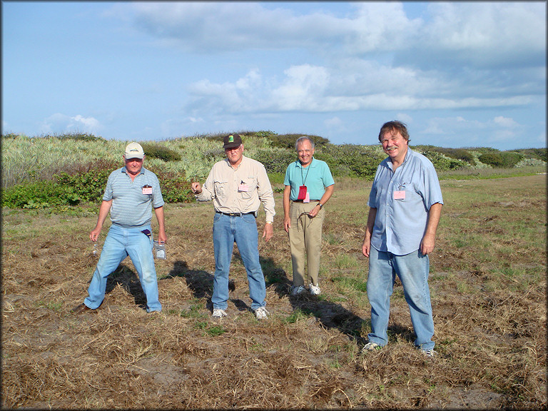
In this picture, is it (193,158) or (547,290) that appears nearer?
(547,290)

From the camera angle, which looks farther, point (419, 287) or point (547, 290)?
point (547, 290)

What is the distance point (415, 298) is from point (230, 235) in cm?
215

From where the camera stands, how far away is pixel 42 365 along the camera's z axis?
13.1ft

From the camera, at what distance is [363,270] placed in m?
7.77

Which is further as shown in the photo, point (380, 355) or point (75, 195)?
point (75, 195)

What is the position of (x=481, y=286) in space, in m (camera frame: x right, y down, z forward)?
(3.04, 1.19, 6.81)

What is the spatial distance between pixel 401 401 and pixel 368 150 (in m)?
27.0

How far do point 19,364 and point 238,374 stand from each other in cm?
189

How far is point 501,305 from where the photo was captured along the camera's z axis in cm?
576

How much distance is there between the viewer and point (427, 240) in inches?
155

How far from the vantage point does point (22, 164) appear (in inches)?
637

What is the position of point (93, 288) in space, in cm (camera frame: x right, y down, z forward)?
(-213, 98, 547)

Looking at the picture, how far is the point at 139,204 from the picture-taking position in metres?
5.25

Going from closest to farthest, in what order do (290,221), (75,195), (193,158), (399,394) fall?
(399,394), (290,221), (75,195), (193,158)

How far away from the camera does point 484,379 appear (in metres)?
3.95

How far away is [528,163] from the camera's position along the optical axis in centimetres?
4425

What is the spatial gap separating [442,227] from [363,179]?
48.8ft

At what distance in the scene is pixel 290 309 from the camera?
5.94m

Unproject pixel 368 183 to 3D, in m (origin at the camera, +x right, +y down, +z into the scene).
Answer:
(5.10, -1.21, 25.08)

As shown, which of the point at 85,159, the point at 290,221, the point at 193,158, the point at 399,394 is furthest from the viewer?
the point at 193,158

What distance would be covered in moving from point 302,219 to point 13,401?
3992 mm

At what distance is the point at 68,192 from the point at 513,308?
1293 cm
